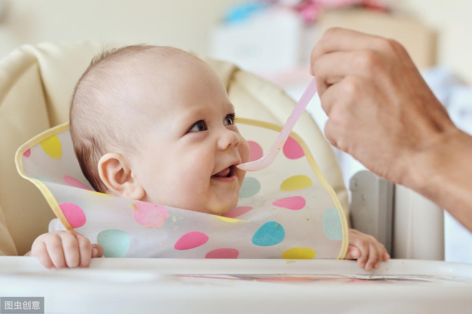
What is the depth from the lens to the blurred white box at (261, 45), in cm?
297.1
